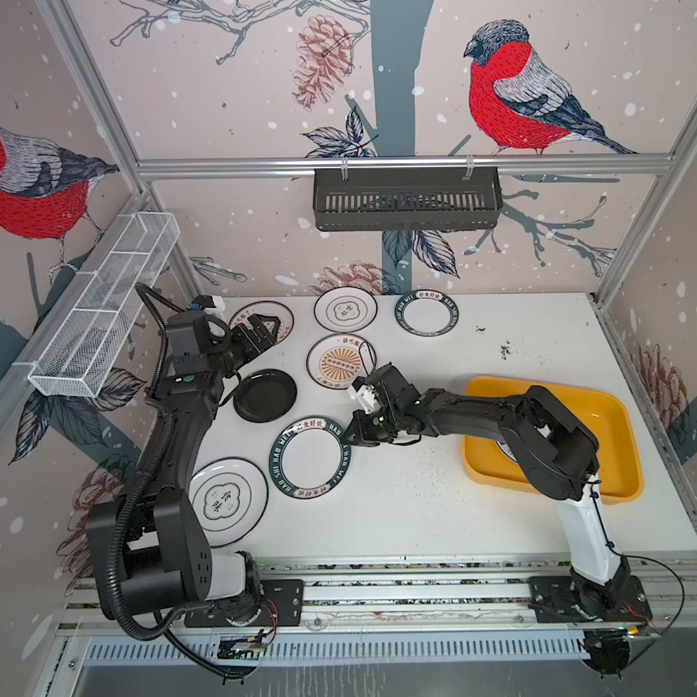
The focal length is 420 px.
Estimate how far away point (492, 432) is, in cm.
58.8
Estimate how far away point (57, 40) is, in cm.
74.0
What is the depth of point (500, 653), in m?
0.703
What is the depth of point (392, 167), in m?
0.971
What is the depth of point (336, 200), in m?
0.952
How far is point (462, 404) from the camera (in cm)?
68.1
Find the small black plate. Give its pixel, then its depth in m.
(263, 396), 1.003 m
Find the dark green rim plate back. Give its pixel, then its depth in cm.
(426, 313), 118.9 cm
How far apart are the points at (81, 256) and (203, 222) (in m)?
0.329
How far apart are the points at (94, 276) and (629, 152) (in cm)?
114.0
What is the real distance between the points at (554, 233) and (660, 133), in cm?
30.0
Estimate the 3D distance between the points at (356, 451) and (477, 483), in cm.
26.5
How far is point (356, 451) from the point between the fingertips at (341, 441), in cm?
4.6
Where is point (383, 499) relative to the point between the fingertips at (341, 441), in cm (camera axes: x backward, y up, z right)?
5.7, -10.6, 8.9
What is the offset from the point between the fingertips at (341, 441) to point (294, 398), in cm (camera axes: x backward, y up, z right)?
-8.1, 8.2, -11.9
